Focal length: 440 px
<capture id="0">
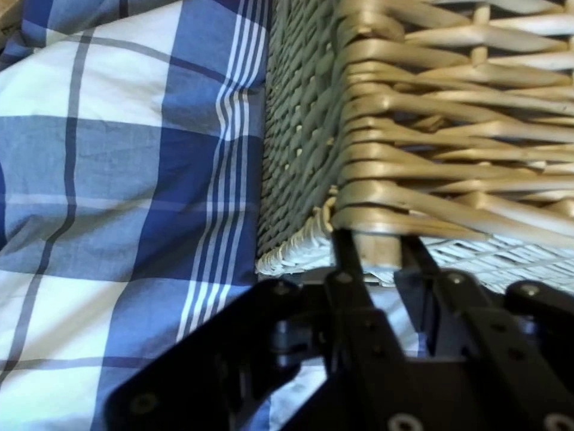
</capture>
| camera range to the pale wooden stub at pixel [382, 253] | 15.5 centimeters. |
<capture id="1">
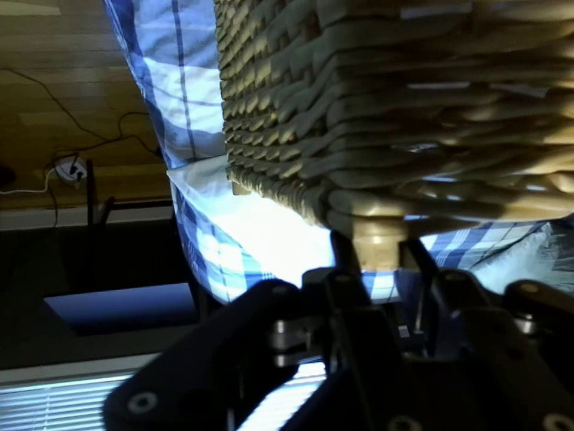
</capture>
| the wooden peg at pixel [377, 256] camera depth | 15.3 centimeters. |
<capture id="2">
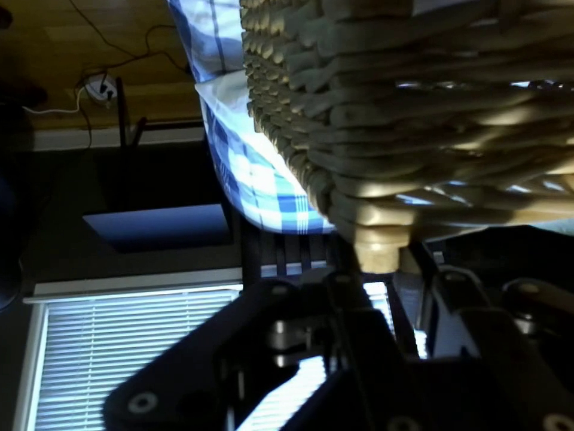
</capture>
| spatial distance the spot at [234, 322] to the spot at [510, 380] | 6.0 centimeters. |
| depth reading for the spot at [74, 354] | 166.2 centimeters. |
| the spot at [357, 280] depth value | 12.8 centimeters. |
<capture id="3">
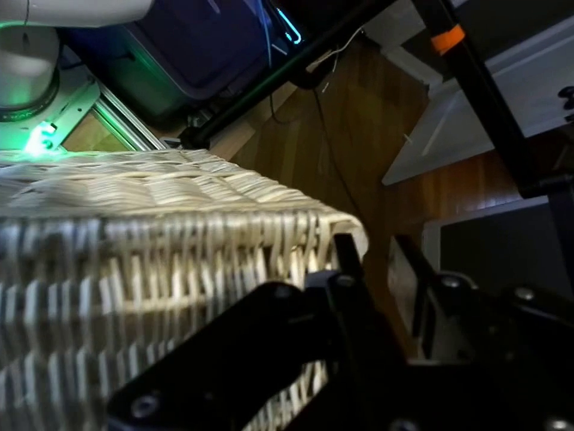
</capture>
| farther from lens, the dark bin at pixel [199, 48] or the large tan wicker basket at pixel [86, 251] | The dark bin. |
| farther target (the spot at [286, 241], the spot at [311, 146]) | The spot at [311, 146]. |
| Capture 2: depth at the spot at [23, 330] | 169.2 centimeters. |
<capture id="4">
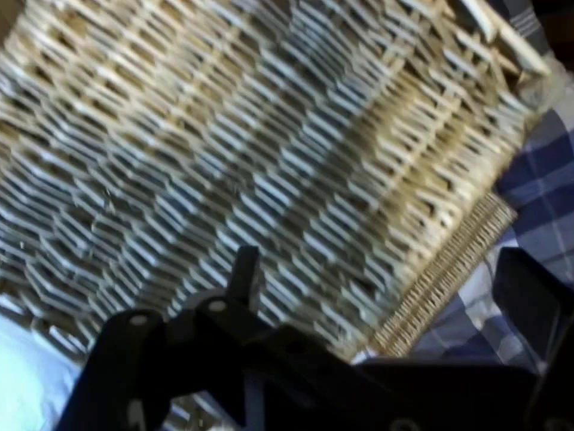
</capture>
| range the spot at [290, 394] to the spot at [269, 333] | 1.6 centimeters. |
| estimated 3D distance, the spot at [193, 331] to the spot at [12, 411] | 74.9 centimeters. |
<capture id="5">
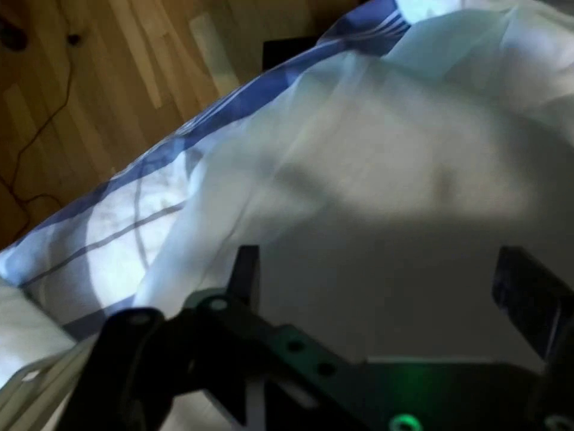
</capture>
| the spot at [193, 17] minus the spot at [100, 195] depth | 62.8 centimeters. |
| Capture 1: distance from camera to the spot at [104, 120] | 177.0 centimeters. |
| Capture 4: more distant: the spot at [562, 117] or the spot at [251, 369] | The spot at [562, 117]. |
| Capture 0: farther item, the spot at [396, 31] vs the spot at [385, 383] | The spot at [396, 31]. |
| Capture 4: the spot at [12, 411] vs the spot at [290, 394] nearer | The spot at [290, 394]. |
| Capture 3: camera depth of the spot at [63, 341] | 13.9 centimeters. |
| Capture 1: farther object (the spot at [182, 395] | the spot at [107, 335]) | The spot at [107, 335]. |
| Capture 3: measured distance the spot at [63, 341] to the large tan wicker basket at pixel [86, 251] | 3.0 centimeters. |
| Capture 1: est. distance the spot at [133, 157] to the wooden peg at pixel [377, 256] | 197.7 centimeters. |
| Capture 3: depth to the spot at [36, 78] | 52.2 centimeters. |
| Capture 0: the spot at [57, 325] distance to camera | 38.0 centimeters. |
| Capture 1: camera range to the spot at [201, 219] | 127.8 centimeters. |
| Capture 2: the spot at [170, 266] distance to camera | 184.7 centimeters. |
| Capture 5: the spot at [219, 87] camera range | 123.3 centimeters. |
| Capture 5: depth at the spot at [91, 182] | 135.4 centimeters. |
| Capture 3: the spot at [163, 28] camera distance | 68.4 centimeters. |
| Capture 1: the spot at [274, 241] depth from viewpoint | 117.7 centimeters. |
